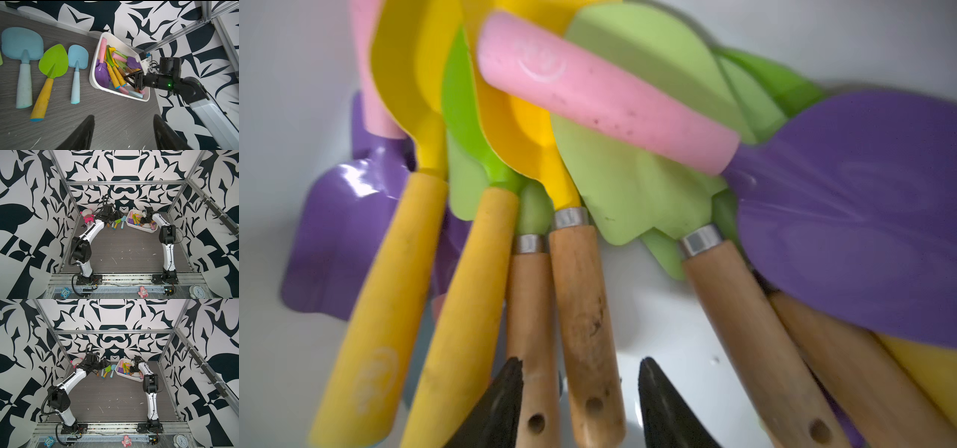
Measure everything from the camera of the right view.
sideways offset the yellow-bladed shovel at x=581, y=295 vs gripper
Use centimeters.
0.2 cm to the left.

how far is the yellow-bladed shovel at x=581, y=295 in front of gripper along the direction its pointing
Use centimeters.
Approx. 1.1 cm.

